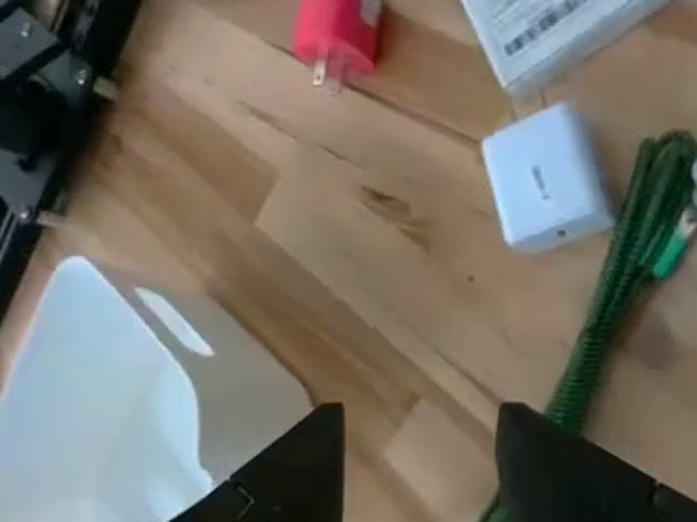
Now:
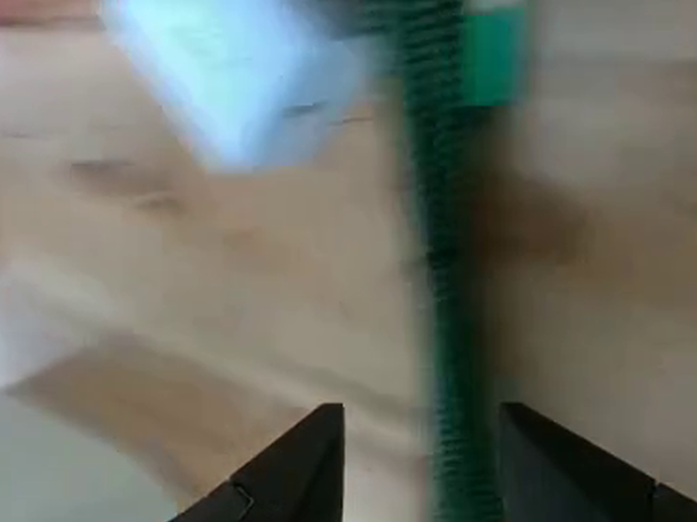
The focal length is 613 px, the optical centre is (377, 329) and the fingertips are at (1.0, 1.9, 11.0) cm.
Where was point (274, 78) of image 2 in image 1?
[562, 211]
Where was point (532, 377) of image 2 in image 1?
[604, 422]
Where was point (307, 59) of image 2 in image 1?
[589, 215]
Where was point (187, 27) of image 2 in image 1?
[529, 167]
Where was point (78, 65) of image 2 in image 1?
[412, 141]
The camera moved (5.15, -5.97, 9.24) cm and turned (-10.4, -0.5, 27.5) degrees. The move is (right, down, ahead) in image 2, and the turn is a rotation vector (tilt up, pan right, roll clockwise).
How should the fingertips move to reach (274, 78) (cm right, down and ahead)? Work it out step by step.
Same point in image 1: (562, 211)
Lens distortion: small
Without the rotation = (562, 211) rotated by (10.4, 0.5, -27.5) degrees = (472, 13)
Shift in x = 472 - 274 = 198 px
Pixels from centre = 472 - 377 = 95 px
Depth = (focal length * move right - pixels from centre * move ahead) / shift = (613 * 5.15 - 95 * 9.24) / 198 = (3156.95 - 877.8) / 198 = 2279.15 / 198 = 11.5 cm
Right of the camera = (x - centre x) * depth / focal length = (274 - 377) * 11.5 / 613 = -1.9 cm
Down from the camera = (y - centre y) * depth / focal length = (78 - 329) * 11.5 / 613 = -4.7 cm
From the fingertips = (right, down, depth) - fingertips = (-1.9, -4.7, 11.5) - (1.0, 1.9, 11.0) = (-2.9, -6.6, 0.5) cm
Between the fingers? no
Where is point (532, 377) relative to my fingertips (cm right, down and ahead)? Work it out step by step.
Same point in image 1: (604, 422)
Lens distortion: small
Without the rotation = (604, 422) rotated by (10.4, 0.5, -27.5) degrees = (602, 197)
Shift in y = 197 - 377 = -180 px
Pixels from centre = 197 - 329 = -132 px
Depth = (focal length * move down - pixels from centre * move ahead) / shift = (613 * (-5.97) - (-132) * 9.24) / (-180) = (-3659.61 - (-1219.68)) / (-180) = -2439.93 / (-180) = 13.6 cm
Right of the camera = (x - centre x) * depth / focal length = (532 - 377) * 13.6 / 613 = 3.4 cm
Down from the camera = (y - centre y) * depth / focal length = (377 - 329) * 13.6 / 613 = 1.1 cm
From the fingertips = (right, down, depth) - fingertips = (3.4, 1.1, 13.6) - (1.0, 1.9, 11.0) = (2.4, -0.8, 2.6) cm
Between the fingers? no
